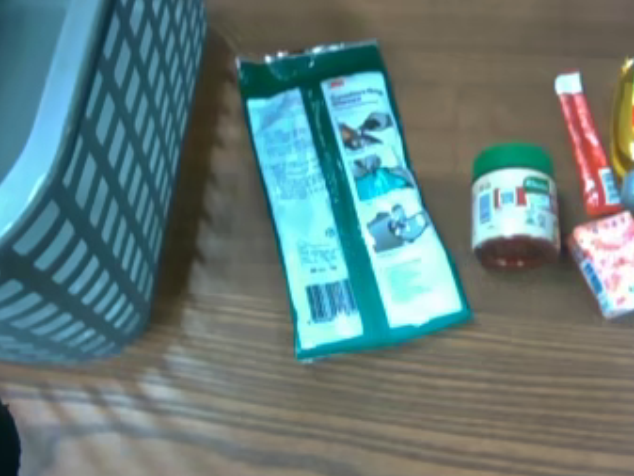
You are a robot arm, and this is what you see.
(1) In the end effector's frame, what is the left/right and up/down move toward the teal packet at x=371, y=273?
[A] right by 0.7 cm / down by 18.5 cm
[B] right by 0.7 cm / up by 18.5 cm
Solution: [A]
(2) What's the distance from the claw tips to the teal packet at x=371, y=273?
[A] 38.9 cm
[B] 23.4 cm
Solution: [A]
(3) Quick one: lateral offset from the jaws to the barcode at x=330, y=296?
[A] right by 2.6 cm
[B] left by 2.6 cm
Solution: [B]
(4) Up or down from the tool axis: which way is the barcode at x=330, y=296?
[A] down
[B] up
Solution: [A]
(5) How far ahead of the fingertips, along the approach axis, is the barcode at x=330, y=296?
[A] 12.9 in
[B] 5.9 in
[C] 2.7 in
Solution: [A]
